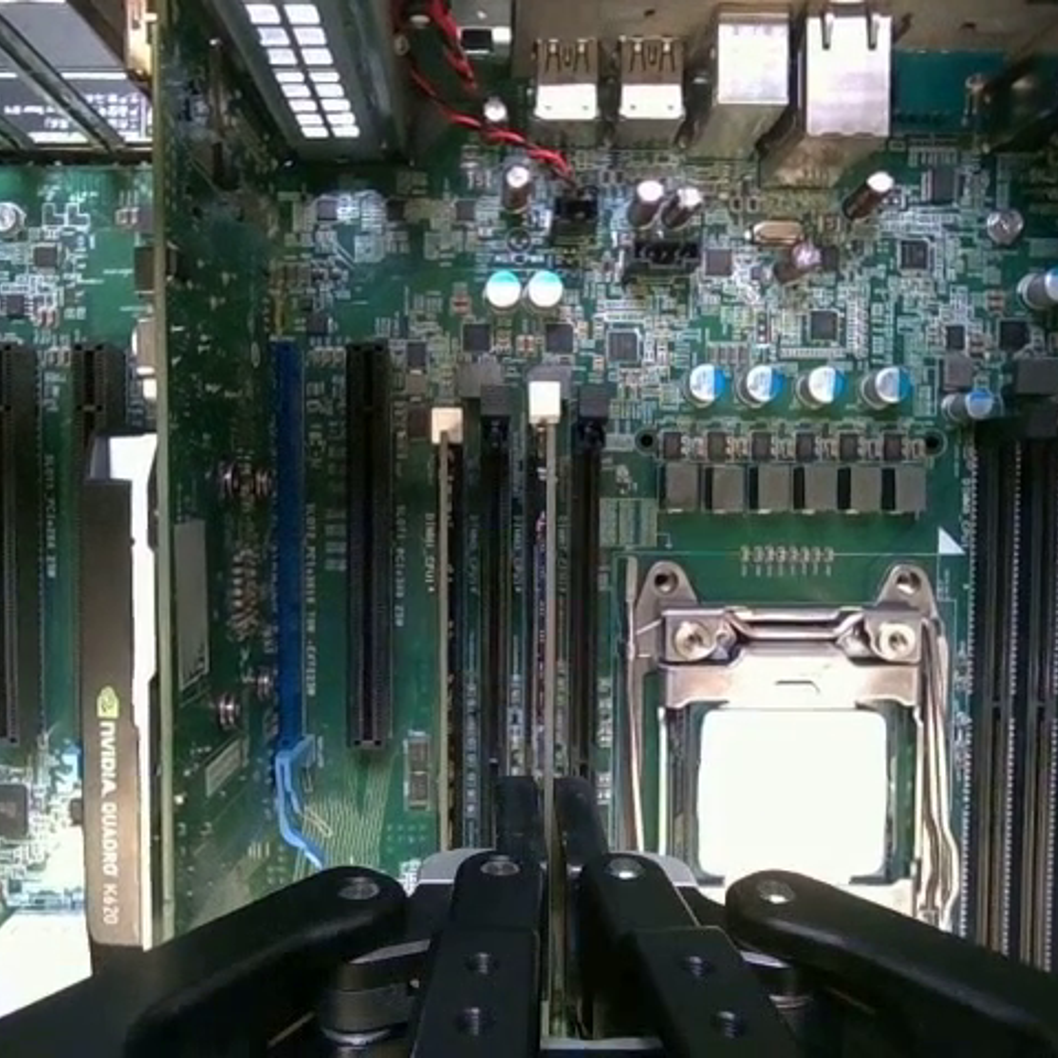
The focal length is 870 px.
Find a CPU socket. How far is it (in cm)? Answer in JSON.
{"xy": [794, 763], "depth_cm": 19.5}
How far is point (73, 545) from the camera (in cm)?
20.0
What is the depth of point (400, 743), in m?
0.20
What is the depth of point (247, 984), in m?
0.08
